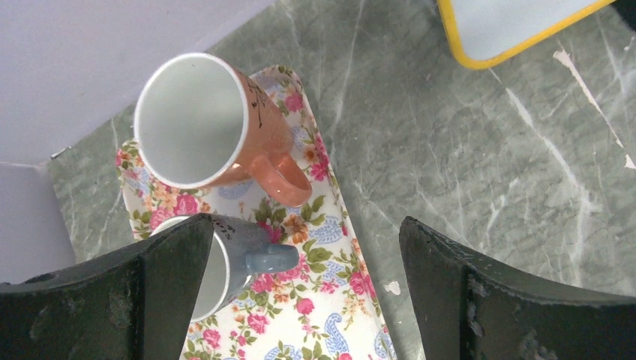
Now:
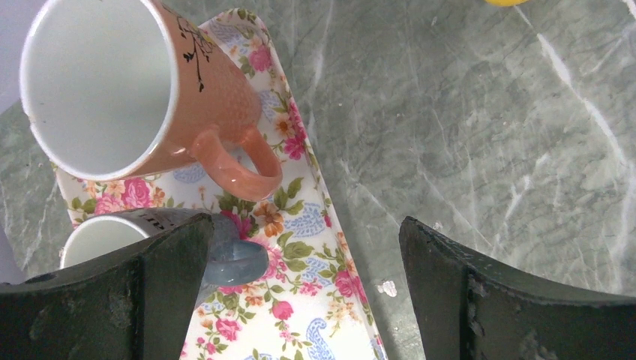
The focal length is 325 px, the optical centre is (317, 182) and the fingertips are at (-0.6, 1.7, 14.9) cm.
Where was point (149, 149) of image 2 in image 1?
[226, 167]
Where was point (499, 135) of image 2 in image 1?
[480, 163]
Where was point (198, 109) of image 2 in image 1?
[257, 139]
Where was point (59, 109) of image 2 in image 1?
[156, 138]
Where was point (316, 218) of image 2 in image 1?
[334, 228]
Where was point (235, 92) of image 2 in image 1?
[278, 128]
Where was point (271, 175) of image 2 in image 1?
[305, 188]
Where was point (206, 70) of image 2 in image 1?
[263, 113]
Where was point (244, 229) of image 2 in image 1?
[275, 237]
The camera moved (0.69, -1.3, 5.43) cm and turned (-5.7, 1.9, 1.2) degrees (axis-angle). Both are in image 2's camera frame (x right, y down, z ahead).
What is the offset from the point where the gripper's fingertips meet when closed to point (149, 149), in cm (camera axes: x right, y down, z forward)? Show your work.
Match in image 1: (226, 167)
Lens distortion: small
Without the rotation = (226, 167) rotated by (5.7, -1.9, -1.2) degrees = (213, 136)
Shift in x = 213 − 149 = 64 px
Pixels from centre = 213 − 317 = -104 px
Depth = (focal length × move right − pixels from centre × move ahead) / shift = (325 × 0.69 − (-104) × 5.43) / 64 = (224.25 − (-564.72)) / 64 = 788.97 / 64 = 12.3 cm
Right of the camera = (x − centre x) × depth / focal length = (149 − 317) × 12.3 / 325 = -6.4 cm
Down from the camera = (y − centre y) × depth / focal length = (149 − 182) × 12.3 / 325 = -1.2 cm
From the fingertips = (right, down, depth) − fingertips = (-6.4, -1.2, 12.3) − (-0.6, 1.7, 14.9) = (-5.8, -2.9, -2.6) cm
Between the fingers? no
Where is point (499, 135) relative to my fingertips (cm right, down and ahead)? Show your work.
Match in image 1: (480, 163)
Lens distortion: small
Without the rotation = (480, 163) rotated by (5.7, -1.9, -1.2) degrees = (468, 128)
Shift in x = 468 − 499 = -31 px
Pixels from centre = 468 − 317 = 151 px
Depth = (focal length × move right − pixels from centre × move ahead) / shift = (325 × 0.69 − 151 × 5.43) / (-31) = (224.25 − 819.93) / (-31) = -595.68 / (-31) = 19.2 cm
Right of the camera = (x − centre x) × depth / focal length = (499 − 317) × 19.2 / 325 = 10.8 cm
Down from the camera = (y − centre y) × depth / focal length = (135 − 182) × 19.2 / 325 = -2.8 cm
From the fingertips = (right, down, depth) − fingertips = (10.8, -2.8, 19.2) − (-0.6, 1.7, 14.9) = (11.4, -4.5, 4.3) cm
Between the fingers? no
